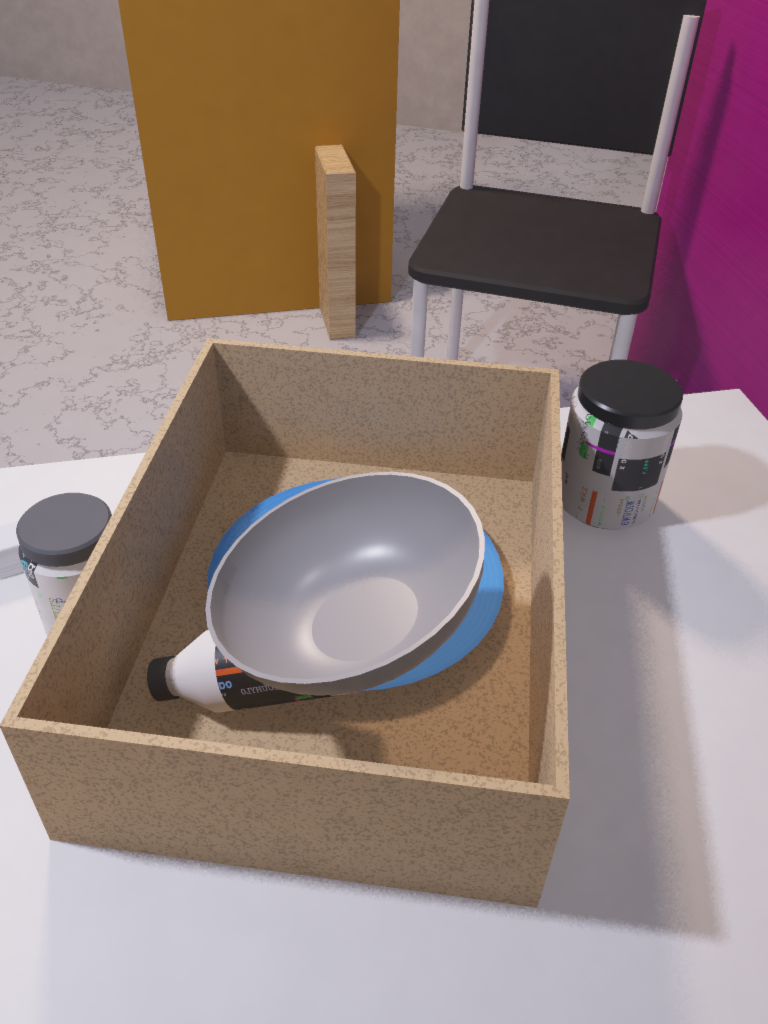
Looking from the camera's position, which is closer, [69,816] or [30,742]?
[30,742]

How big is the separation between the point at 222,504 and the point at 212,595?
9.68 inches

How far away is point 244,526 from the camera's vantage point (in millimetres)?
751

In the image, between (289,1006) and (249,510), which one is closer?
(289,1006)

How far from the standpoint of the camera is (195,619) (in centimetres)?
69.1

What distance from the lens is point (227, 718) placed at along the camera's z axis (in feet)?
2.048

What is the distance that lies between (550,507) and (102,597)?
1.015 feet

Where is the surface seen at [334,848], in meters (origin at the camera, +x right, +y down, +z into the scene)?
(-0.028, 0.193, 0.518)

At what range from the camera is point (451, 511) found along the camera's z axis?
570 mm

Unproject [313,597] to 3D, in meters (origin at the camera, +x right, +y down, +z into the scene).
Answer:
(-0.047, 0.056, 0.595)

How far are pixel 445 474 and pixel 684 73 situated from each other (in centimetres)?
123.8

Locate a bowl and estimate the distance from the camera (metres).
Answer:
(347, 583), 0.597 metres

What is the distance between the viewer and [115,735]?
475 millimetres

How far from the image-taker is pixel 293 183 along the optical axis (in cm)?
220.0

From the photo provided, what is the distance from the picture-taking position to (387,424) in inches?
31.59

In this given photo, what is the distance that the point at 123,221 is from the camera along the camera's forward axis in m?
2.823

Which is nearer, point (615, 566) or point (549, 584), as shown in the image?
point (549, 584)

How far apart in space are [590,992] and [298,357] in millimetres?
515
